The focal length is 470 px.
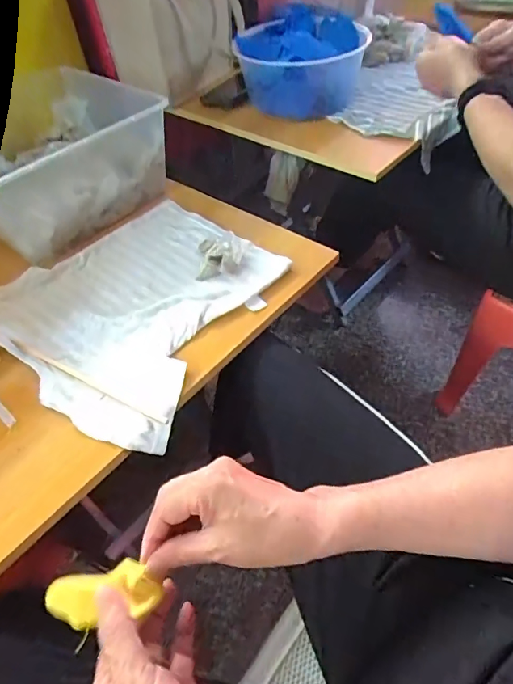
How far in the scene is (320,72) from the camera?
709 millimetres

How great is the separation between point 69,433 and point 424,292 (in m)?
0.965

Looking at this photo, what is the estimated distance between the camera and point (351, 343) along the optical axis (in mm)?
1143

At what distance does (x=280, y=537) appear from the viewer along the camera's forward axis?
1.054ft

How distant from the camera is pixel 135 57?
81.4 cm

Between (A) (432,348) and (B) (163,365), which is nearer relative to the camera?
(B) (163,365)

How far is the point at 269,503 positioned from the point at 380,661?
15.7 cm

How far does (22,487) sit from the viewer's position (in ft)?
1.464

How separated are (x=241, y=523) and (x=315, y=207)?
2.824 ft

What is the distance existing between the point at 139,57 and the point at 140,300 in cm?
51.8

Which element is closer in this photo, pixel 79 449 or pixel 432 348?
pixel 79 449

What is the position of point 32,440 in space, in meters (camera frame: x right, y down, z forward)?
(-0.224, 0.097, 0.470)

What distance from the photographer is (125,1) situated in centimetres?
75.3

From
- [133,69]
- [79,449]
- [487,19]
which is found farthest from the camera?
[487,19]

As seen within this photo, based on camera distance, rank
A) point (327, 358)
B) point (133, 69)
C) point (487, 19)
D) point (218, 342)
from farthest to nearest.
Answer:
1. point (487, 19)
2. point (327, 358)
3. point (133, 69)
4. point (218, 342)

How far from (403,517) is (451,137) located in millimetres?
651

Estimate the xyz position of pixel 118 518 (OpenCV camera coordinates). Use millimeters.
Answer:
(-239, 303, 821)

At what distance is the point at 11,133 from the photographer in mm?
960

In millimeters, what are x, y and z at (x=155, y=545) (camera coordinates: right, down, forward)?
(-72, 143, 338)

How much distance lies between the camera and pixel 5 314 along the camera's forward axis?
22.65 inches

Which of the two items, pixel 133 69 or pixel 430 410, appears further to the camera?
pixel 430 410

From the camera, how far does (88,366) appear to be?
1.689 ft

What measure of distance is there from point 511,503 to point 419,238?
2.793 ft
